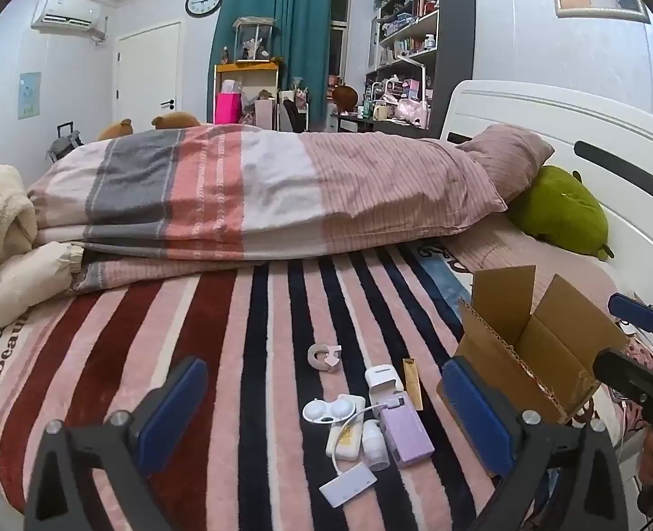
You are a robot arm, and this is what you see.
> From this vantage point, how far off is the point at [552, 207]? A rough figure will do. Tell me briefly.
The depth of the point at [552, 207] is 54 centimetres.
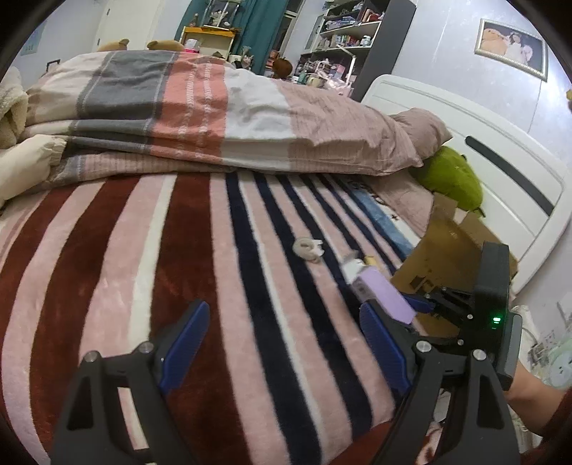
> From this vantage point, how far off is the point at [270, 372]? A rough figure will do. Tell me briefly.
The depth of the point at [270, 372] is 18 centimetres.
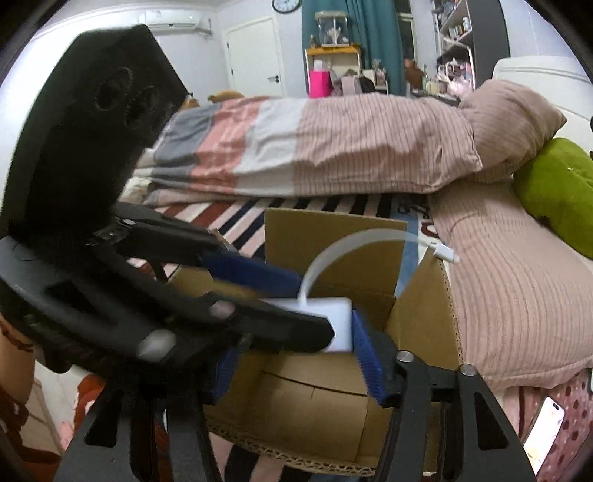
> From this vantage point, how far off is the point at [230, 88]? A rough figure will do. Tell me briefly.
The depth of the point at [230, 88] is 270 centimetres.
